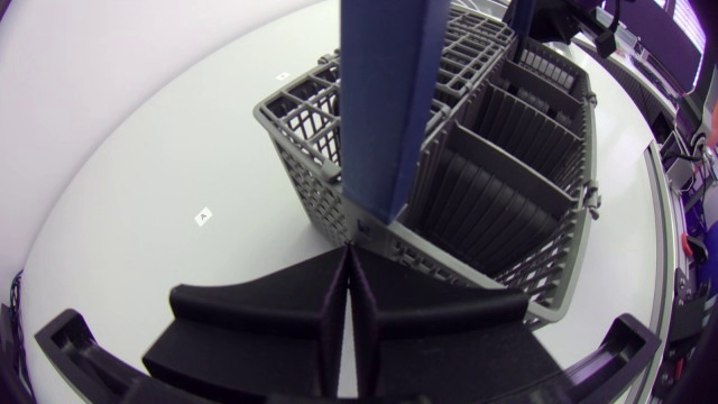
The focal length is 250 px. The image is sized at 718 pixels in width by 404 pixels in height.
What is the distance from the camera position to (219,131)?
286 millimetres

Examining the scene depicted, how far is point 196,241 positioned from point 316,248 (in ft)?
0.38

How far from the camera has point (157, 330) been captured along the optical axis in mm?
149

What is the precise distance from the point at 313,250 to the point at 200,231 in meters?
0.11

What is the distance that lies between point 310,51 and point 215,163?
25.8 centimetres

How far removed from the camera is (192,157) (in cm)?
26.4

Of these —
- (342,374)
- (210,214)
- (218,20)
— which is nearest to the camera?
(342,374)

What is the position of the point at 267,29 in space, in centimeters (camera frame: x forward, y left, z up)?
(49.0, 18.7, 35.4)

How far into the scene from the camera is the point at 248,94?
0.33m

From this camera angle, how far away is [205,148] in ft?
0.89

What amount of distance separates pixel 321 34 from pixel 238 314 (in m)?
0.51

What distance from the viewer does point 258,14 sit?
50.5 centimetres

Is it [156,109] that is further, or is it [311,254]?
[156,109]

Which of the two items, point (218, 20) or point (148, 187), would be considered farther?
point (218, 20)

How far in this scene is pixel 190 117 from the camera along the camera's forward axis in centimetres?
31.5

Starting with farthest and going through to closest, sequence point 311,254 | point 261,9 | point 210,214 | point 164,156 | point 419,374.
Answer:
point 261,9, point 164,156, point 210,214, point 311,254, point 419,374

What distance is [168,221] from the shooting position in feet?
0.70

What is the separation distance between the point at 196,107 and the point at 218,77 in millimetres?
80

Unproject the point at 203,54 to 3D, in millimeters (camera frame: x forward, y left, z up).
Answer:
(455, 328, 291)

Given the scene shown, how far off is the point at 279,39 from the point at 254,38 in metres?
0.08

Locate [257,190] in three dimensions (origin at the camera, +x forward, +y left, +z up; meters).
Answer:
(0.230, 0.086, -0.007)

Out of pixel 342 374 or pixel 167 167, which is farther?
pixel 167 167

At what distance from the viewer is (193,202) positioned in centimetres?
22.6
